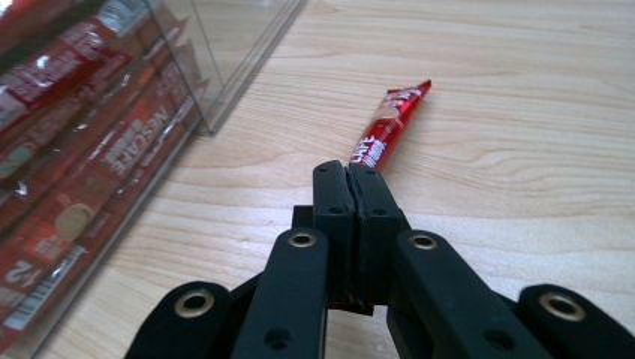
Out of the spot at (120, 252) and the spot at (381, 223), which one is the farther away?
the spot at (120, 252)
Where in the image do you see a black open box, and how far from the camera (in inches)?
not found
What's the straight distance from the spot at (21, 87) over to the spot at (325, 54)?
approximately 6.7 in
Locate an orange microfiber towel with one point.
not in this picture
